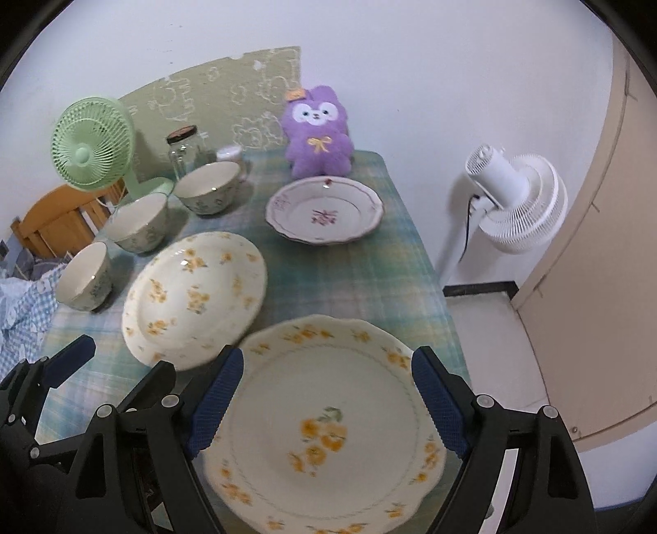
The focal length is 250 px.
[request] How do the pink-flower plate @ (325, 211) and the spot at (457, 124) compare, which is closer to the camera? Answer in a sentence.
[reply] Measured from the camera, the closer of the pink-flower plate @ (325, 211) and the spot at (457, 124) is the pink-flower plate @ (325, 211).
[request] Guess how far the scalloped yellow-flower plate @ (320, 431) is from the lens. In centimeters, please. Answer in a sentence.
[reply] The distance from the camera to the scalloped yellow-flower plate @ (320, 431) is 19.9 cm.
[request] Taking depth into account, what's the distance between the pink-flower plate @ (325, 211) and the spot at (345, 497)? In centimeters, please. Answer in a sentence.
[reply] The 3D distance between the pink-flower plate @ (325, 211) and the spot at (345, 497) comes to 38.1 cm.
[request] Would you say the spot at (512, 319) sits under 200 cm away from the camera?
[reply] yes
